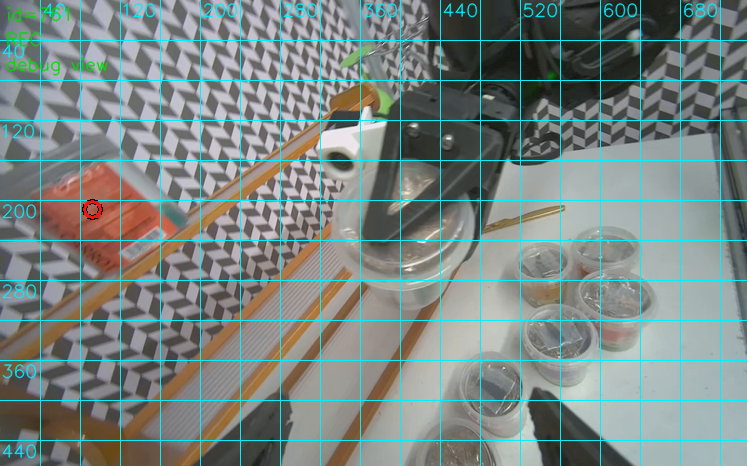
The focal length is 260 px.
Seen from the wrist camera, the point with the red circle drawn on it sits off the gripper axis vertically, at 2.2 centimeters up.
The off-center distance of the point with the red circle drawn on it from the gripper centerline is 24.1 centimeters left.
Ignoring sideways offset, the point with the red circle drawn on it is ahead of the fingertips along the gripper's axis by 13.7 centimeters.
